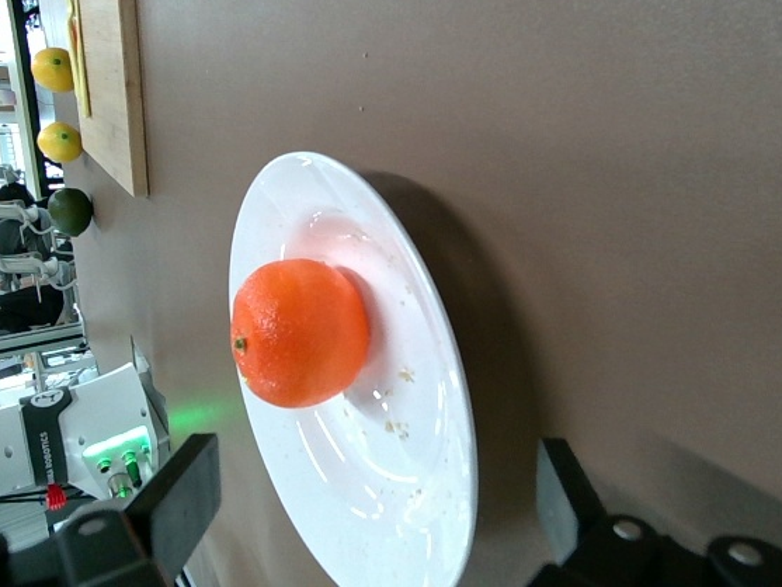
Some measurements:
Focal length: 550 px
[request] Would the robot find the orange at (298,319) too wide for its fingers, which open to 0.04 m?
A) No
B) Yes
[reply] B
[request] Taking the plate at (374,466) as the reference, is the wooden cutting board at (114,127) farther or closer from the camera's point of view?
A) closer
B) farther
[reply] B
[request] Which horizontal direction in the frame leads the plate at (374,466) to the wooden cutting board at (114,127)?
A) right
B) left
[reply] B
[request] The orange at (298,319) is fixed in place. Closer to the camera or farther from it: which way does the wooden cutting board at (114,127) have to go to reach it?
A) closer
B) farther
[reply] A
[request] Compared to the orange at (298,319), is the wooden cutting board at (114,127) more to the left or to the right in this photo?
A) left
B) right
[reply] A
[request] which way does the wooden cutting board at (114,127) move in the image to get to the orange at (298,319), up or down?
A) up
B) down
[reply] B
